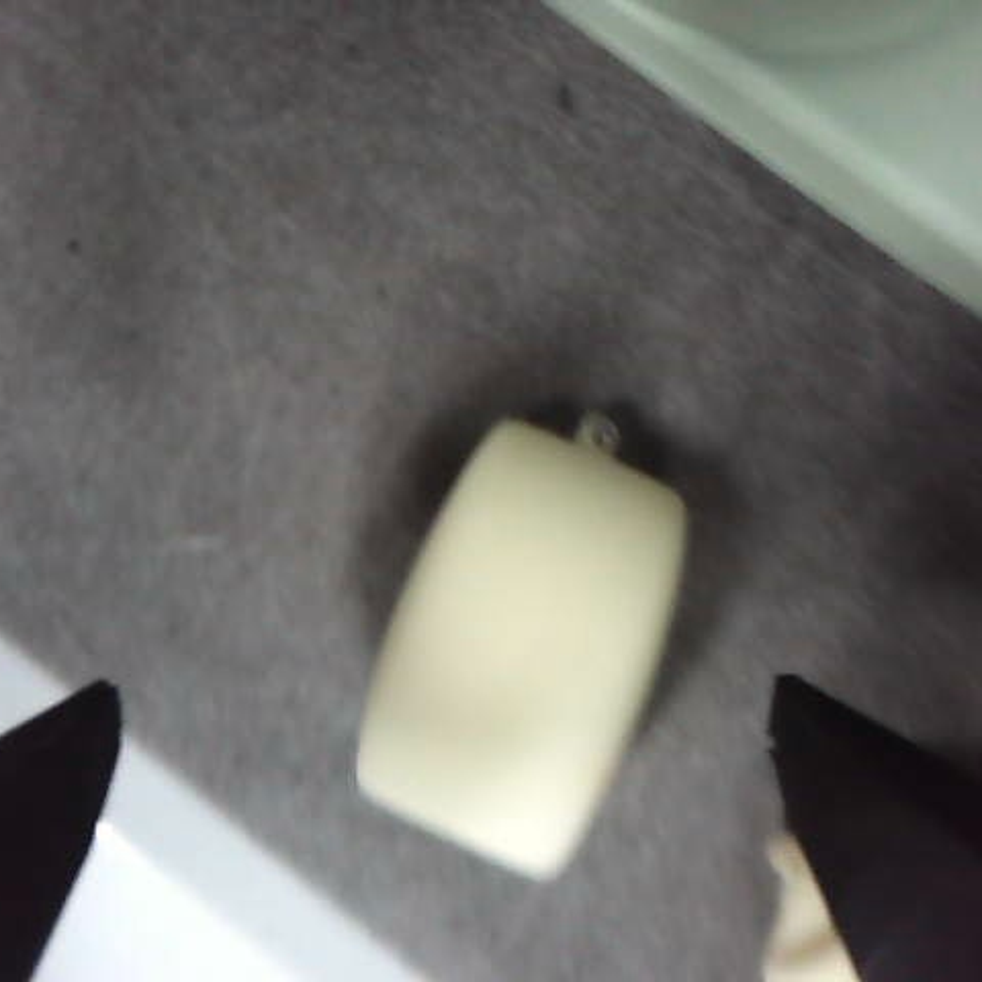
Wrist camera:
Does the smooth plain roll seen at (528, 629) measure wider than 1.6cm across? Answer yes or no.
Answer: Yes
What size is the smooth plain roll seen at (528, 629) along its longest edge, in centimetres? Number only.
Answer: 6.0
In this picture, how far from the camera is the smooth plain roll seen at (528, 629), in centimetres? Number only.
Answer: 12.2
